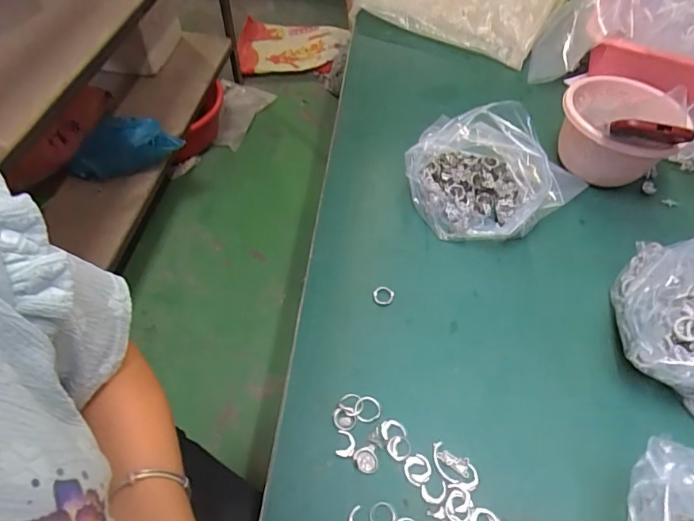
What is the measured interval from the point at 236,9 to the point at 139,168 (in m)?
1.147

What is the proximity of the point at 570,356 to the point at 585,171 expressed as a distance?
25.2cm

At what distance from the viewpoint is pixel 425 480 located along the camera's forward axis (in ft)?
1.218

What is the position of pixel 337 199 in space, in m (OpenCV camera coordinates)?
(-0.012, -0.074, 0.555)

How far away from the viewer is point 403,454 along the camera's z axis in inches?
15.02

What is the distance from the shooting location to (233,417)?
1080 millimetres

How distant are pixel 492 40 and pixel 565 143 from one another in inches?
10.80

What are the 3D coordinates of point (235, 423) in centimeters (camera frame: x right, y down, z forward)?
(-26.4, 38.7, 107.1)

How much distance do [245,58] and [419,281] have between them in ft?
5.991

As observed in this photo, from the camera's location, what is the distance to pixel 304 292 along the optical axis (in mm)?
469

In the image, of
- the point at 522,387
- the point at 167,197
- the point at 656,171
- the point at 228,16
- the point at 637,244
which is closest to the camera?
the point at 522,387

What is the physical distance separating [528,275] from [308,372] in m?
0.272

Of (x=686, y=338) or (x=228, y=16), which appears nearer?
(x=686, y=338)

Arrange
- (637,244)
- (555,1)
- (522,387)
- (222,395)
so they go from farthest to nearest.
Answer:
(222,395)
(555,1)
(637,244)
(522,387)

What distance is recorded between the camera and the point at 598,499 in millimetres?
377

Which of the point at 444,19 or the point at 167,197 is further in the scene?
the point at 167,197

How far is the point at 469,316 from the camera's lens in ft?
1.545

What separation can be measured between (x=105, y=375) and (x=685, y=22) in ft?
2.740

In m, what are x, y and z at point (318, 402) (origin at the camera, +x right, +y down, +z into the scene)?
(-0.025, 0.125, 0.399)

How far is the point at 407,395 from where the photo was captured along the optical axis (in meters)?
0.414

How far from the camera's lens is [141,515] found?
0.294m

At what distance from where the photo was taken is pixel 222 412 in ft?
3.562

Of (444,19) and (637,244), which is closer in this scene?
(637,244)
